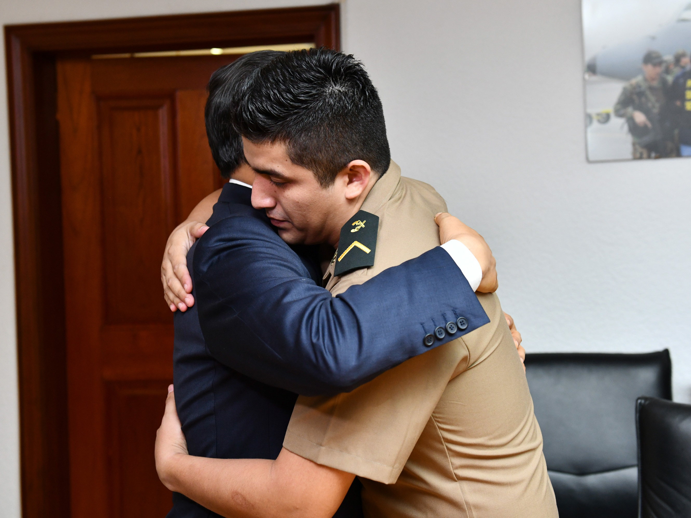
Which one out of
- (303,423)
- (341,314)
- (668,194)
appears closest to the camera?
(341,314)

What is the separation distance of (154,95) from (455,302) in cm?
189

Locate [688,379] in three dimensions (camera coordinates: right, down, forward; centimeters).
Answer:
(126, 44, 190)

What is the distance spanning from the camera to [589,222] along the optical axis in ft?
6.20

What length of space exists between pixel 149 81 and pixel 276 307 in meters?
1.81

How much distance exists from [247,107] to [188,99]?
146 centimetres

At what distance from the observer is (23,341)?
80.1 inches

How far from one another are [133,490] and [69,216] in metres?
1.21

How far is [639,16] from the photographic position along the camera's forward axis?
181 cm

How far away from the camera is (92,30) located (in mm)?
1990

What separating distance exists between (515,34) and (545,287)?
935mm

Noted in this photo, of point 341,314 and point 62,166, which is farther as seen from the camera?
point 62,166

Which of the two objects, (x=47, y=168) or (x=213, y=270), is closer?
(x=213, y=270)

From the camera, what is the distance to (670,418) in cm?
132

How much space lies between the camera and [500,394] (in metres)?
0.84

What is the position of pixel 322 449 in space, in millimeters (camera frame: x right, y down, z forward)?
(-33, 273, 731)

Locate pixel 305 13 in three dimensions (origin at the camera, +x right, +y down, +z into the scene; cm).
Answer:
(-15, -92, 192)

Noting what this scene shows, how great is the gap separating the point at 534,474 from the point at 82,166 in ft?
6.80

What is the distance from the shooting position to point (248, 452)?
2.95ft

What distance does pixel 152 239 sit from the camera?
215 centimetres

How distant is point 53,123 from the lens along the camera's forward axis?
7.03ft

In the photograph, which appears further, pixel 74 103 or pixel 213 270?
pixel 74 103

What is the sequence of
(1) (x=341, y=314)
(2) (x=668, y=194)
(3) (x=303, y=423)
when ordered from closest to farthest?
(1) (x=341, y=314)
(3) (x=303, y=423)
(2) (x=668, y=194)
